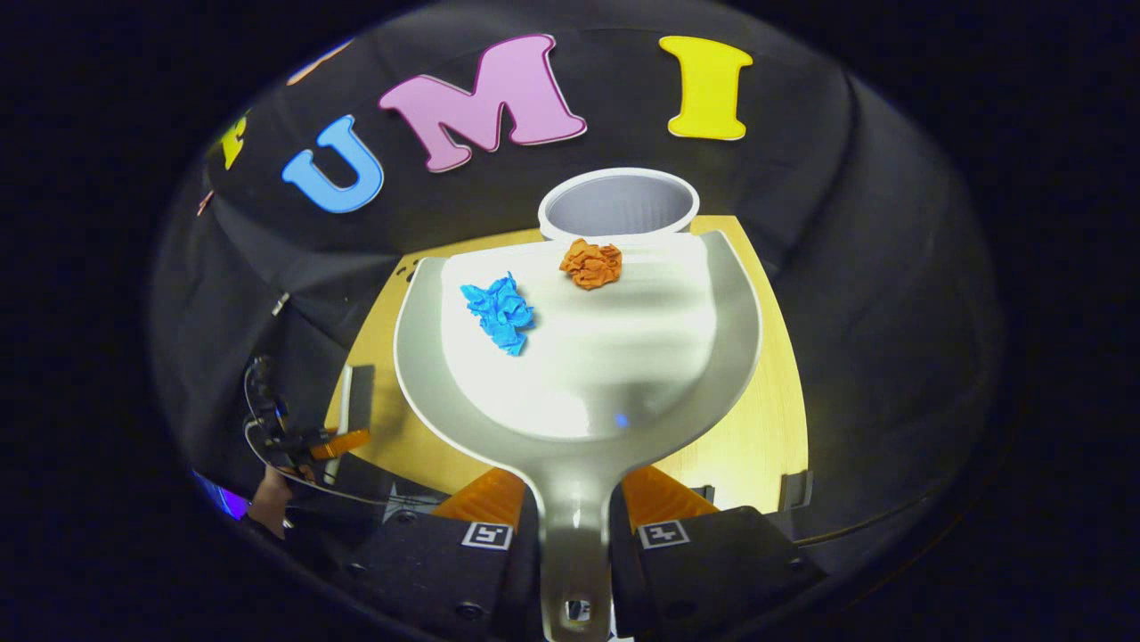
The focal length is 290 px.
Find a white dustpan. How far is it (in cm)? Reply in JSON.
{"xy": [579, 357], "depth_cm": 15.0}
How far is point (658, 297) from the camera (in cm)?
15.2
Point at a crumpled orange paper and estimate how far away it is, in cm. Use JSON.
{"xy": [591, 263], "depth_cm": 15.5}
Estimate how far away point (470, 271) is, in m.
0.171
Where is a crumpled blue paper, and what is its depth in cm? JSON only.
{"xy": [500, 312], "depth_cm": 15.4}
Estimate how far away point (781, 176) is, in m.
0.337
